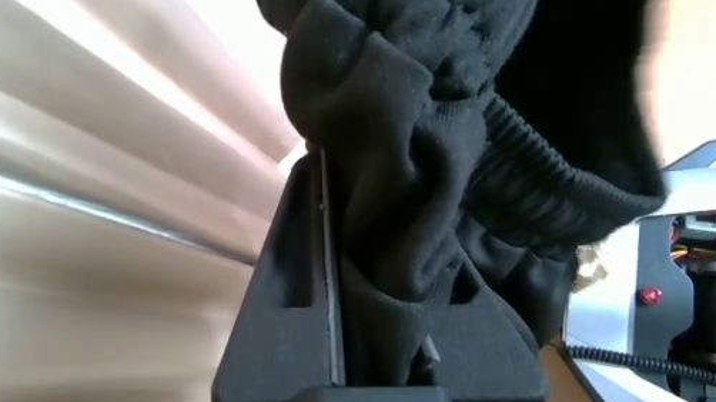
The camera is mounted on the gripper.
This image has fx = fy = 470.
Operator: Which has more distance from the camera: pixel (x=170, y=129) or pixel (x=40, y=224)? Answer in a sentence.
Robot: Pixel (x=170, y=129) is farther.
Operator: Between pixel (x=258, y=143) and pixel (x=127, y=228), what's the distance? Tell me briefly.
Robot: About 46.2 cm, straight-line.
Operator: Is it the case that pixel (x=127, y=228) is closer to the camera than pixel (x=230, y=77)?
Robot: Yes.
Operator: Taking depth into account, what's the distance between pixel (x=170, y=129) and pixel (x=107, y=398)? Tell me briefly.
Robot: Approximately 43.7 cm.
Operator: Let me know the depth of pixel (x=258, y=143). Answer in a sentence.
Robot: It's 107.7 cm away.
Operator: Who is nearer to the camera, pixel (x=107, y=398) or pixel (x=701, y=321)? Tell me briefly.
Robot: Pixel (x=107, y=398), I think.
